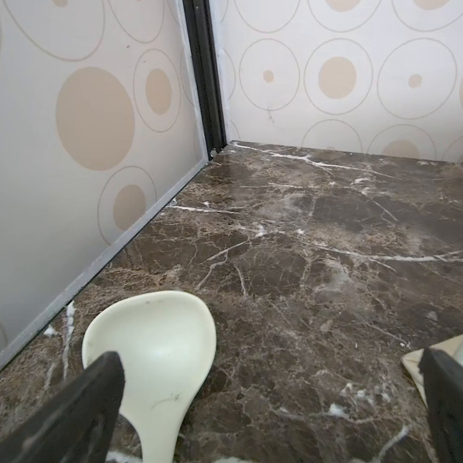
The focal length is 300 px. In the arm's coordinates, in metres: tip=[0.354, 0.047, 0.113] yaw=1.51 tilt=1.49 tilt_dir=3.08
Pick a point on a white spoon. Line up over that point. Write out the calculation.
White spoon: at (154, 348)
Spot straight below the gripper: below the image
Error right in the image ~ -0.078 m
Error up in the image ~ 0.062 m
Image right, in the arm's axes = (cos(yaw), sin(yaw)) = (cos(1.51), sin(1.51)) = (0.061, 0.998)
Image up, in the arm's axes = (-sin(yaw), cos(yaw)) = (-0.998, 0.061)
Move = error right * image right + error up * image up = -0.078 * (0.061, 0.998) + 0.062 * (-0.998, 0.061) = (-0.067, -0.074) m
New position = tip + move = (0.354, 0.047) + (-0.067, -0.074) = (0.287, -0.027) m
Length of the move = sqrt((-0.067)**2 + (-0.074)**2) = 0.100 m
Lined up before the move (within 0.02 m)? 0.100 >= 0.02, so no
